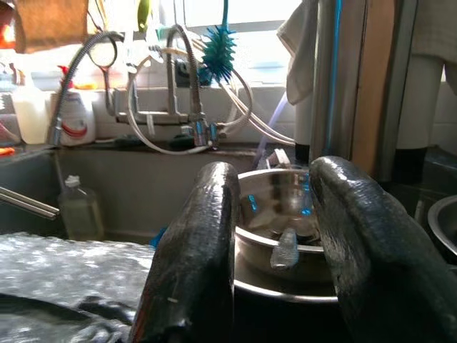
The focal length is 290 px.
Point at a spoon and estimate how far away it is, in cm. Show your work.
Pixel: (285, 247)
Edge pixels: (273, 248), (298, 248)
Span in the image = 298 - 273 = 25 px
Actual span ≈ 1.4 cm
Depth = focal length * actual span / span in the image = 290 * 1.4 / 25 = 16.2 cm
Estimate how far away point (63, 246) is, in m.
0.209
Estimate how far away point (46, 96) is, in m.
0.750
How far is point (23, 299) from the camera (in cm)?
16.4
